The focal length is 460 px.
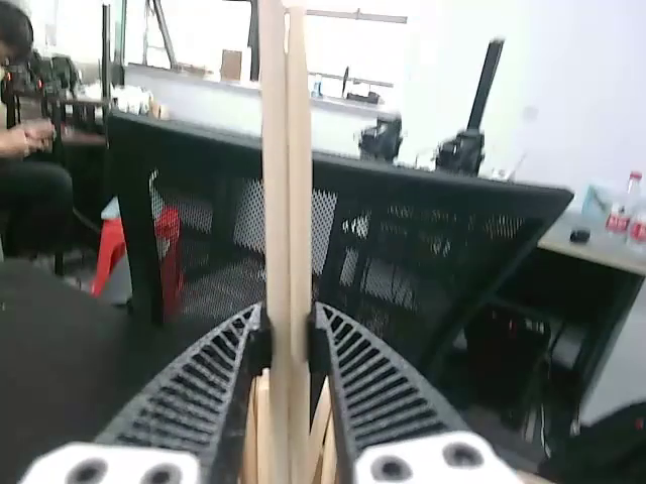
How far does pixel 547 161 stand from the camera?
1913 mm

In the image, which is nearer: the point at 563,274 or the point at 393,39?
the point at 563,274

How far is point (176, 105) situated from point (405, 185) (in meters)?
2.574

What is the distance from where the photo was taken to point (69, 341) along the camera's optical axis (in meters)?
0.452

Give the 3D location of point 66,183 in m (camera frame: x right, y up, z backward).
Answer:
(-0.909, 0.190, -1.667)

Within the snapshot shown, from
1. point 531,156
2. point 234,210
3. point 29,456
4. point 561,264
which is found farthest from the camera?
point 531,156

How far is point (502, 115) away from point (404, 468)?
2122mm

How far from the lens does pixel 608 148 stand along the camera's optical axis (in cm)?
180.6

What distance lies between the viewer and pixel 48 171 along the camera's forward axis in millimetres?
1626

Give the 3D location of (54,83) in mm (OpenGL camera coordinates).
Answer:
(-1015, 588, -1772)

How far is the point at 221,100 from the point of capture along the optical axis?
2.554 m

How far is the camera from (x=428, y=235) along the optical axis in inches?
17.85

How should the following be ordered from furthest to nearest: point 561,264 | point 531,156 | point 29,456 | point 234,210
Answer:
point 531,156 > point 561,264 > point 234,210 > point 29,456

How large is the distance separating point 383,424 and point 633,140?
2.107 meters

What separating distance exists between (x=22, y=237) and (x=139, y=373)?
1.526 meters

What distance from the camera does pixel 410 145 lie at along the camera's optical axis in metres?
2.188

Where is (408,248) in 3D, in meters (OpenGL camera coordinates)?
(0.093, -0.013, -0.467)

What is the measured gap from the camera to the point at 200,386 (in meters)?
0.091

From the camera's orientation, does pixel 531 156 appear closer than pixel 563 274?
No

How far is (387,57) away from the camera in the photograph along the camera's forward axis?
2217 mm

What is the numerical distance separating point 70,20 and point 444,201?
274.0cm

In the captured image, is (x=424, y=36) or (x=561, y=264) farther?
(x=424, y=36)

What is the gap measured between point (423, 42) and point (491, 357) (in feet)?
4.574
